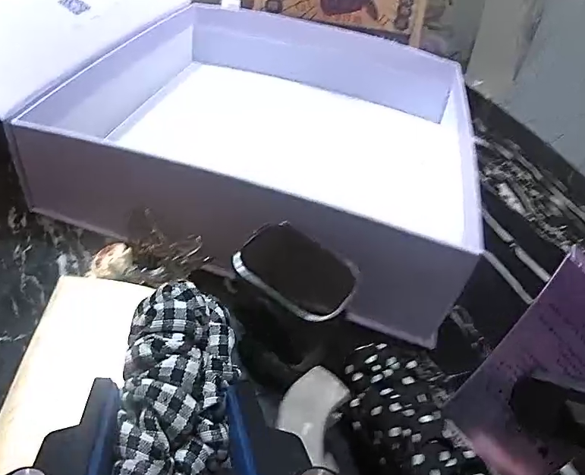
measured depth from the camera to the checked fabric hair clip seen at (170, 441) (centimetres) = 9.9
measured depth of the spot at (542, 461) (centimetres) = 14.0
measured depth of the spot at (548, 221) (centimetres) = 30.5
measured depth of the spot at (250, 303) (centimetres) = 17.3
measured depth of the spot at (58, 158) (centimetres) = 19.9
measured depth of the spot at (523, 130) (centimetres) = 40.9
